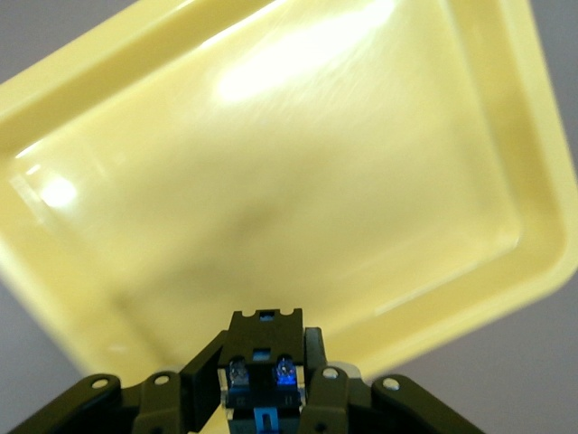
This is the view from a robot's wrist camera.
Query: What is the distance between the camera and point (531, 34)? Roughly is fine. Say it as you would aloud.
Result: nineteen centimetres
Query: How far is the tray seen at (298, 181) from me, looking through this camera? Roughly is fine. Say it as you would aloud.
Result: twenty-three centimetres
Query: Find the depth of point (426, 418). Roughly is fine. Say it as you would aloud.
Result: nine centimetres
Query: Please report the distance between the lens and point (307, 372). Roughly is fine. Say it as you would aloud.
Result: twelve centimetres
